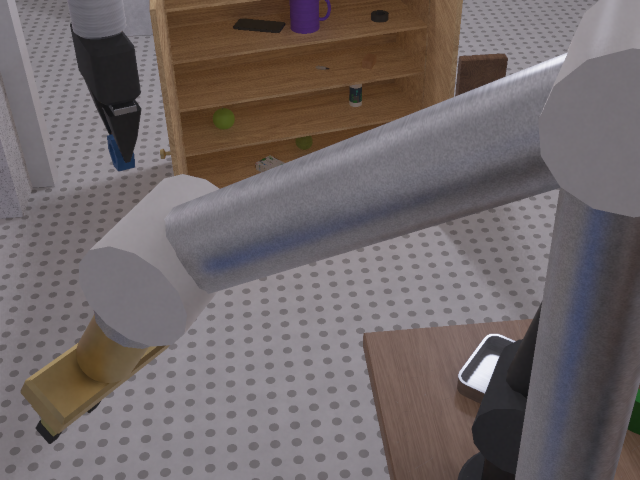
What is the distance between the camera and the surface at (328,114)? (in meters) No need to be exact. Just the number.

2.7

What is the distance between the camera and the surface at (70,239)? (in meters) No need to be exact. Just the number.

2.4

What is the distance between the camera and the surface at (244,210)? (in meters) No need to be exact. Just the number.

0.4

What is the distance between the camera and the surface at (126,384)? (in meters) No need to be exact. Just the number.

2.0

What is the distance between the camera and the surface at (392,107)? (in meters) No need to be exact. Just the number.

2.7

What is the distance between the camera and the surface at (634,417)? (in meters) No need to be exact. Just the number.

0.9

